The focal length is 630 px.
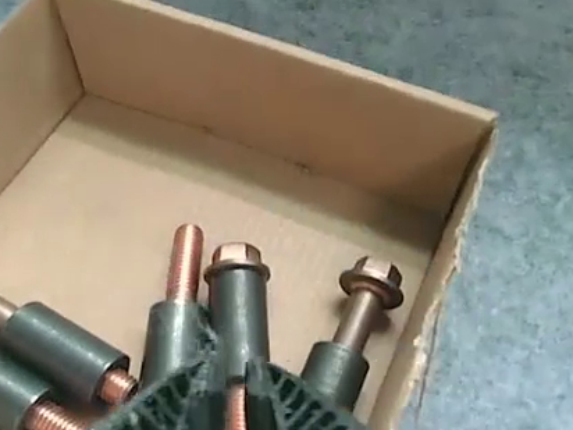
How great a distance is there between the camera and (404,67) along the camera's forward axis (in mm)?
263

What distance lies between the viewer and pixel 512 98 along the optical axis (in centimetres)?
25.5

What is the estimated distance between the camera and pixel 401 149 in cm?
20.3

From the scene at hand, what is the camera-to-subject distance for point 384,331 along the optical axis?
0.196 meters

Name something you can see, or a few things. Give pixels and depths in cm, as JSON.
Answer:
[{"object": "cardboard box", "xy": [278, 63], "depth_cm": 19.9}]

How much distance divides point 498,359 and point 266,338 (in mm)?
73

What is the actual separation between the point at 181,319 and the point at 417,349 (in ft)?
0.228

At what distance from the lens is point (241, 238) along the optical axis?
0.215m

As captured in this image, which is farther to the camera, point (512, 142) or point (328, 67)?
point (512, 142)

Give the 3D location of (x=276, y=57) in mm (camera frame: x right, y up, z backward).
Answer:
(-3, 49, -197)

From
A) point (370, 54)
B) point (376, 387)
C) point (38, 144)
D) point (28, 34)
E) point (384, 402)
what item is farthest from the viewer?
point (370, 54)

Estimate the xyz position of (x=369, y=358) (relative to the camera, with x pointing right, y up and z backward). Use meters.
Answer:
(0.026, -0.044, -0.191)

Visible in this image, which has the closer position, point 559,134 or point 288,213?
point 288,213

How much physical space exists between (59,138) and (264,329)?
0.113m

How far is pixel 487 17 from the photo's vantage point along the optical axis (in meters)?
0.281

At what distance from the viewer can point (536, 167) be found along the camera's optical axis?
23.5 cm

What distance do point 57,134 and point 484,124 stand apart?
15.3cm

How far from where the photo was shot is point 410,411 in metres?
0.184
